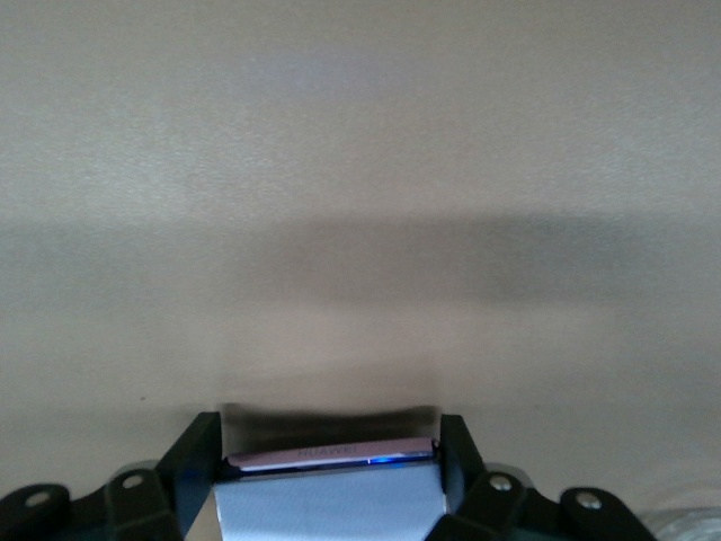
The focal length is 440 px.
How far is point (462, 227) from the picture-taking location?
5.72 inches

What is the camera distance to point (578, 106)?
0.140 meters

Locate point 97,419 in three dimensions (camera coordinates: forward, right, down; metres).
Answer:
(0.154, -0.095, 0.053)

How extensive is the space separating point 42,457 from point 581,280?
0.201 m

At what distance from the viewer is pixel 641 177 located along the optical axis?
143 mm

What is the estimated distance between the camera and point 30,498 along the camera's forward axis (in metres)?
0.101

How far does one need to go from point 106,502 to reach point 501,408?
0.400ft

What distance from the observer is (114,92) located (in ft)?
0.457

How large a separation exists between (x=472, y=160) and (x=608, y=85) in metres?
0.050

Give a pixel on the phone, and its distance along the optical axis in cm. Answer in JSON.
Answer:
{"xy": [329, 460], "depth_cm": 13.5}

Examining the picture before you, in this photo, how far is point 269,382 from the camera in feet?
0.500

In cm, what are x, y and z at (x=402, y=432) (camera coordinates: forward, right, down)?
(15.5, 1.4, 5.7)

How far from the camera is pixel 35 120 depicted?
0.140 metres

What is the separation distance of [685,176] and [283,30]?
0.140m

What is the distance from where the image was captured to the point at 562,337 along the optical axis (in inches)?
5.93
